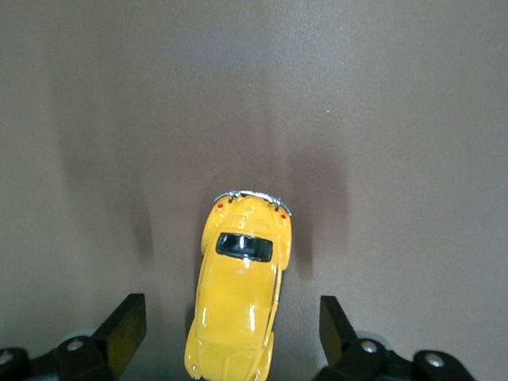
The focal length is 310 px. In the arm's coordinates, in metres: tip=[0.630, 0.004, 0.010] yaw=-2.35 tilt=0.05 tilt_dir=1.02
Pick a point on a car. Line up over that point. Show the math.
Car: at (238, 298)
Going straight down, the gripper lands at: (235, 303)
Error right in the image ≈ 0.004 m
Error up in the image ≈ 0.011 m
Image right, in the arm's axes = (cos(yaw), sin(yaw)) = (cos(-2.35), sin(-2.35)) = (-0.703, -0.711)
Image up, in the arm's axes = (-sin(yaw), cos(yaw)) = (0.711, -0.703)
Move = error right * image right + error up * image up = 0.004 * (-0.703, -0.711) + 0.011 * (0.711, -0.703) = (0.005, -0.011) m
New position = tip + move = (0.630, 0.004) + (0.005, -0.011) = (0.635, -0.007) m
Distance to move = sqrt(0.005^2 + (-0.011)^2) = 0.012 m
Lined up to begin with (within 0.02 m)? 0.012 < 0.02, so yes
